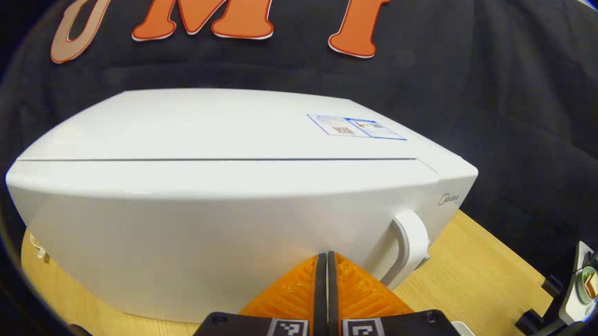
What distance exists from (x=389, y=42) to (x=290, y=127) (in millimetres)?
633

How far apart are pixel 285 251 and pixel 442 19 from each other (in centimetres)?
96.4

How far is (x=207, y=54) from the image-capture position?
0.457m

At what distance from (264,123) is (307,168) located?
3.10 inches

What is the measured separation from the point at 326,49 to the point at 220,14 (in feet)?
1.017

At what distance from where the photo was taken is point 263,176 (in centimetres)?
10.9

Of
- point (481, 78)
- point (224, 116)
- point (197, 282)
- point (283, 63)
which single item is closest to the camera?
point (197, 282)

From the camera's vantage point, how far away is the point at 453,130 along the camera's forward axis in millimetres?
820

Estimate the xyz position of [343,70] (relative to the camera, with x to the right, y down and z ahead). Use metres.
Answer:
(0.125, -0.326, 0.584)

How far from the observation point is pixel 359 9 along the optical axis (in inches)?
18.85

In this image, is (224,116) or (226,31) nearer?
(224,116)

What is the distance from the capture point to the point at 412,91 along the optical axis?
67.6 cm

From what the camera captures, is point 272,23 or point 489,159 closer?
point 272,23

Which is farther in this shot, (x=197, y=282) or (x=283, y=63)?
(x=283, y=63)

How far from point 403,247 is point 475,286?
32.1cm

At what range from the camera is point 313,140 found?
16.0 centimetres

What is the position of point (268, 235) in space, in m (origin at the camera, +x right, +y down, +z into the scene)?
(-0.017, 0.042, 0.115)

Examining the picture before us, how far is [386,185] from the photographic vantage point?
122 mm

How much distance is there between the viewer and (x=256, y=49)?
0.489 metres

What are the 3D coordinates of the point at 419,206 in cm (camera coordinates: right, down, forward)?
(8.8, 3.3, 14.6)

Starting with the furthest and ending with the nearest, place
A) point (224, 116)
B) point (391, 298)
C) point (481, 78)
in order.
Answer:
point (481, 78) → point (224, 116) → point (391, 298)

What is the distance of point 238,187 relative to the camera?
3.90 inches

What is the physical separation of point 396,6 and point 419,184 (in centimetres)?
74.0
